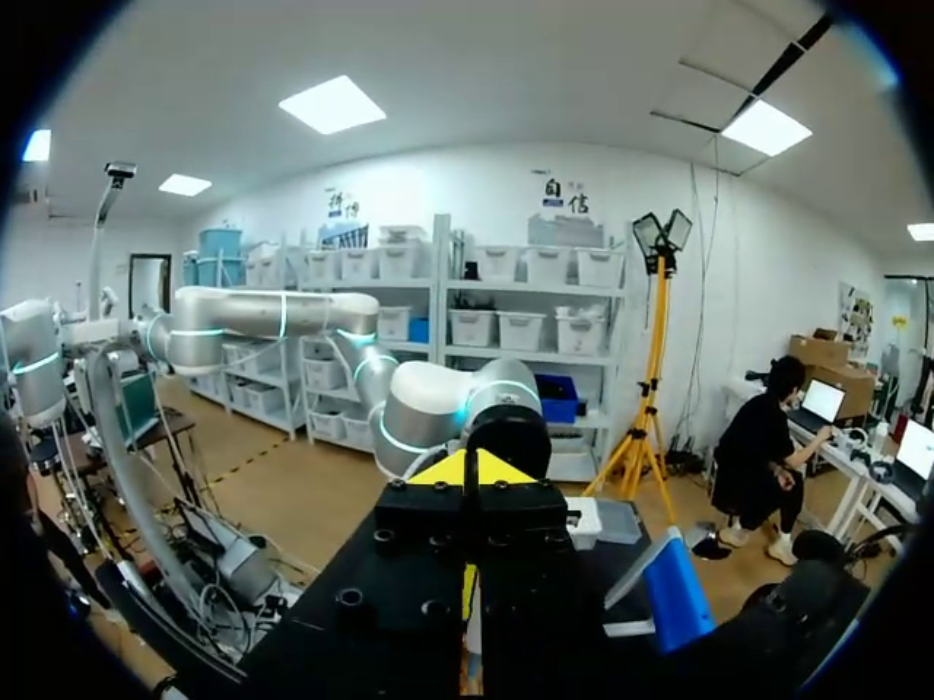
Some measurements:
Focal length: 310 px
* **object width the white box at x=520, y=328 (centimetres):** 24.9
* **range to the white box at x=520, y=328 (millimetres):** 1848
